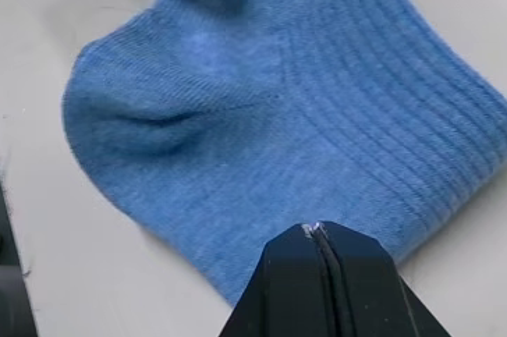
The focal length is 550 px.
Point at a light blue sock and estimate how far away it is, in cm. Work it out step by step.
Pixel: (259, 106)
Endpoints: (153, 232), (412, 7)
Size in the image = sqrt((412 - 153)^2 + (232 - 7)^2) = 343 px
True size: about 9.1 cm
Distance from the camera = focal length * true size / size in the image = 550 * 9.1 / 343 = 14.6 cm
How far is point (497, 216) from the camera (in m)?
0.133
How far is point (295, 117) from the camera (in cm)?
14.6
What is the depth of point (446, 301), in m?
0.125
